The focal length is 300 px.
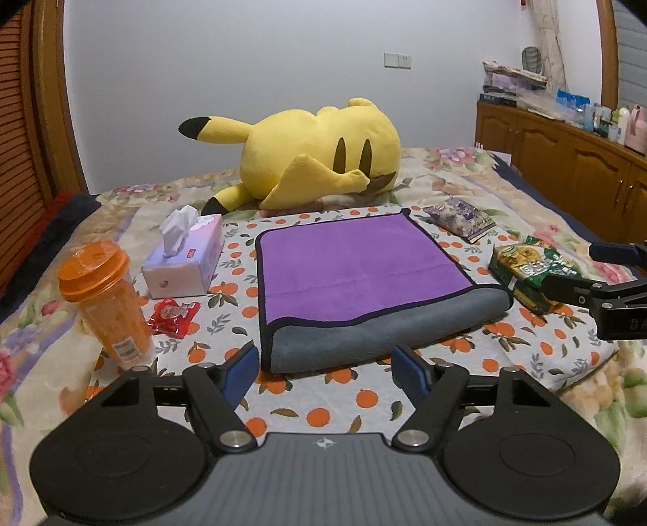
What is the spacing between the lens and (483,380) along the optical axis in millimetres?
89

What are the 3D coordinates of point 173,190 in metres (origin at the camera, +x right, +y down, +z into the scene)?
(-0.473, -0.278, 0.821)

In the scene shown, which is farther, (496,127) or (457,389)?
(496,127)

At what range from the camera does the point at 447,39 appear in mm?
1313

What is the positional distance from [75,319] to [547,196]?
1.871m

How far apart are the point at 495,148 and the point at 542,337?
1.750m

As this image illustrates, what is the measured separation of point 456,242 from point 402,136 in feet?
4.811

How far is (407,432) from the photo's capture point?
0.062 m

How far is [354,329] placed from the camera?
31.9cm

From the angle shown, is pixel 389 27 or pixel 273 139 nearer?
pixel 273 139

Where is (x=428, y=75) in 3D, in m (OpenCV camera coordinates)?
(0.625, -1.254, 1.459)

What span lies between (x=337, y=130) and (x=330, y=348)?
1.734 ft

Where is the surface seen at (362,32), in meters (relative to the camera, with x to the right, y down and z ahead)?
(0.201, -1.390, 1.264)

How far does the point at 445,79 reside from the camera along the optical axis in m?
1.480

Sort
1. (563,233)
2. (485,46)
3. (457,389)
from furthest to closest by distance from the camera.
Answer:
(485,46) → (563,233) → (457,389)

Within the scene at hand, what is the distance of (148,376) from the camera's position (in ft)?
0.272

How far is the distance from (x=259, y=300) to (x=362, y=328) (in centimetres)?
14.1

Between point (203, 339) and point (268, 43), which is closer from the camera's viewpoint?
point (203, 339)

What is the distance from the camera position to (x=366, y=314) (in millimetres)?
347

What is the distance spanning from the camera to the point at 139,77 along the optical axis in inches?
45.10

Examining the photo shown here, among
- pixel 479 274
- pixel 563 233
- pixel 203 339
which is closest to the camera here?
pixel 203 339

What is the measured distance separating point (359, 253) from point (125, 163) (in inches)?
67.35

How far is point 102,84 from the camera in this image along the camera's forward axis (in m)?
1.083
